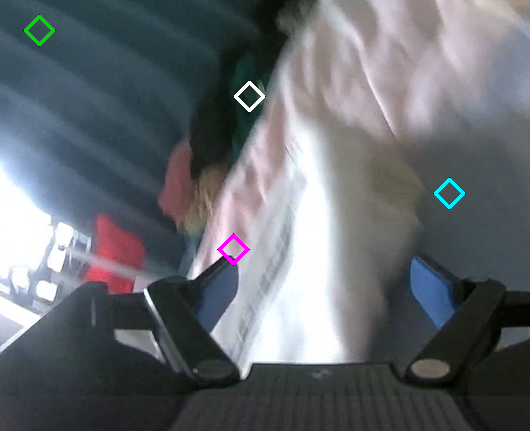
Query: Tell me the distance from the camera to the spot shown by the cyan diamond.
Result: Somewhere near 18.8 centimetres.
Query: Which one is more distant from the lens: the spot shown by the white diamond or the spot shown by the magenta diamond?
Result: The spot shown by the white diamond is deeper.
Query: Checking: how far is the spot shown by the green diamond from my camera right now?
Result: Maybe 120.0 centimetres.
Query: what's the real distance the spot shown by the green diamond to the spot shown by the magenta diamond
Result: Approximately 147.8 centimetres.
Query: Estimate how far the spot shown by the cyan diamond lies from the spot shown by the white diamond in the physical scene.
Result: Around 95.7 centimetres, point to point.
